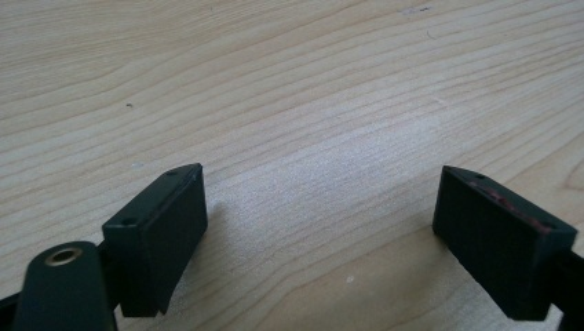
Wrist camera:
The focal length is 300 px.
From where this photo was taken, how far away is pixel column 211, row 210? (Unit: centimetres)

approx. 11.1 cm

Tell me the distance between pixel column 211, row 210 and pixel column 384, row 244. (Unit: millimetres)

approx. 64 mm

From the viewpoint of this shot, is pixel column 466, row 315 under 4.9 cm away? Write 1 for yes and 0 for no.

0

